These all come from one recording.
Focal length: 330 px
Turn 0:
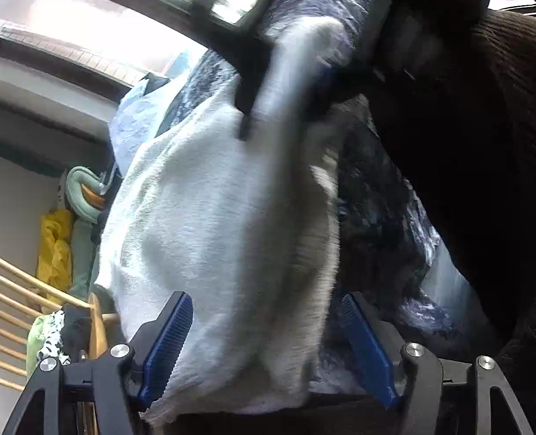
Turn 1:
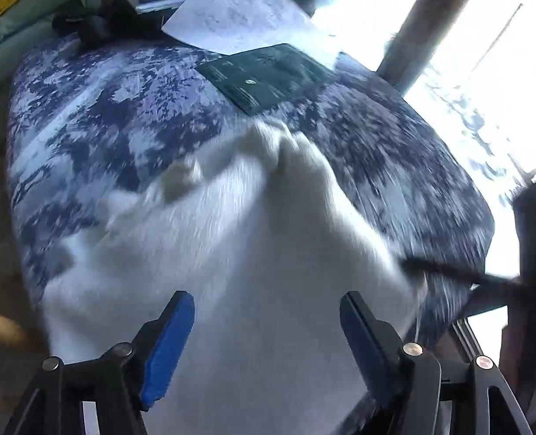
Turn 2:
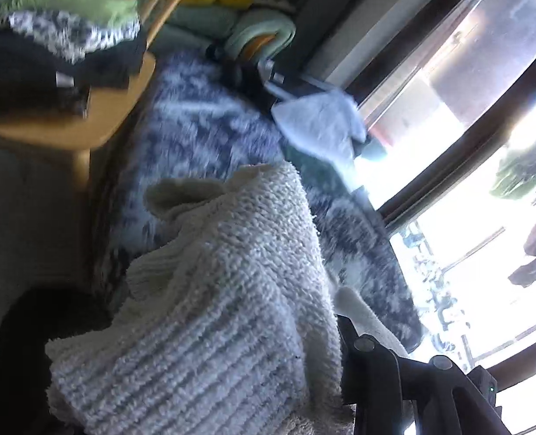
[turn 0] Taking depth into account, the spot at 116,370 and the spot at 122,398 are 10 mm apart.
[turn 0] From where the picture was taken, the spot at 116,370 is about 61 mm away.
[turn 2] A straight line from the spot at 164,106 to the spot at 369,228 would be 519 mm long.
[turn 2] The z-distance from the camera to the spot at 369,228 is 709 mm.
